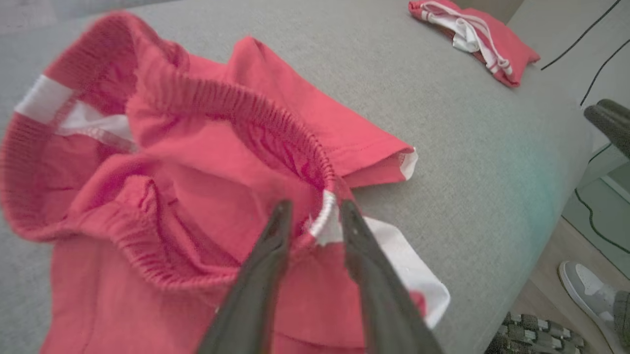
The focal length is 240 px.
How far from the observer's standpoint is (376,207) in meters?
0.172

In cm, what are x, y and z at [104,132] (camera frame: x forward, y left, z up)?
(12.1, 10.9, 2.9)

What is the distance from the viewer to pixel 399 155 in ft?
0.555

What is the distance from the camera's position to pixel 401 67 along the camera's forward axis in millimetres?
268

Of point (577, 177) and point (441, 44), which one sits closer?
point (577, 177)

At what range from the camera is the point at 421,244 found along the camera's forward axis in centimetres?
17.0

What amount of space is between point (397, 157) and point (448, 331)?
11.9 cm

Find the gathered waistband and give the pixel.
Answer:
(256, 105)

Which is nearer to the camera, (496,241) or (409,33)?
(496,241)

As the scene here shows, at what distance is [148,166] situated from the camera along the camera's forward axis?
119mm

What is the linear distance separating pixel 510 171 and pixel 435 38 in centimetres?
22.1

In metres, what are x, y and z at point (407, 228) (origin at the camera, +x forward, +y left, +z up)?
(0.172, -0.066, -0.029)

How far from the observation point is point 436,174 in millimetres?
202

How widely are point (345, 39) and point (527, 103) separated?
0.257 m

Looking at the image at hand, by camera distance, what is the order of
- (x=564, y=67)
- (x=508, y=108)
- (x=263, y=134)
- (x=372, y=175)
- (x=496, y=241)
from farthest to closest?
(x=564, y=67) > (x=508, y=108) > (x=496, y=241) > (x=372, y=175) > (x=263, y=134)

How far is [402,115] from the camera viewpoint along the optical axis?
0.735 feet

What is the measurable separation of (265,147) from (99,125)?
0.284 feet

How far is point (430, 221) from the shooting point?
18.1cm
